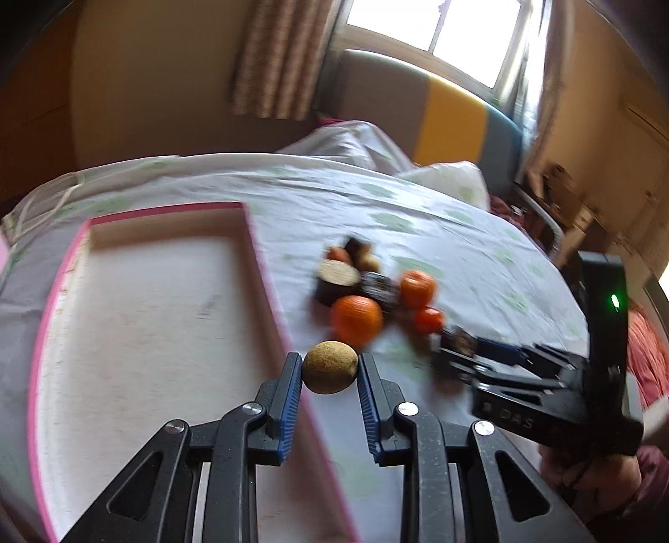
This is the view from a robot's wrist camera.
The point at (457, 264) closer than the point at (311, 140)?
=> yes
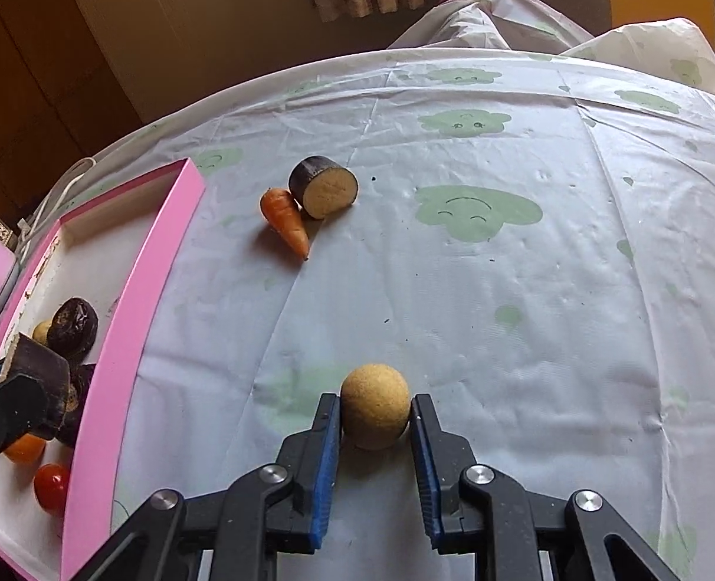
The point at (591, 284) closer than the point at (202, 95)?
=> yes
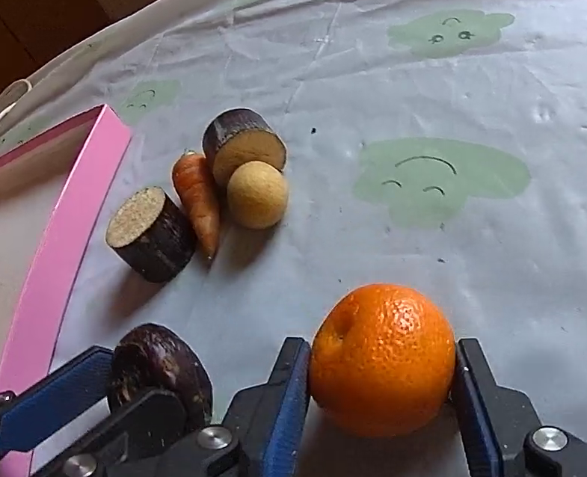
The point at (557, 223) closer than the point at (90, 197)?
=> yes
